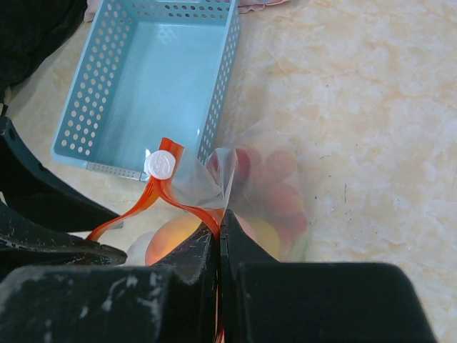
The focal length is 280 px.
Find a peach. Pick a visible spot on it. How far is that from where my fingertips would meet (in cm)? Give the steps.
Where the fingertips would meet: at (221, 211), depth: about 14.9 cm
Peach: at (281, 161), depth: about 39.1 cm
Ahead = object depth - fingertip depth = 39.1 - 14.9 = 24.2 cm
Right of the fingertips: about 7.8 cm
Down from the fingertips: about -3.8 cm
Total distance = sqrt(ahead^2 + right^2 + down^2) = sqrt(24.2^2 + 7.8^2 + (-3.8)^2) = 25.7 cm
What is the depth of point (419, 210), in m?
0.352
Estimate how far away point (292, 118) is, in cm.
40.9
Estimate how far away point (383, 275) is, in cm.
3.4
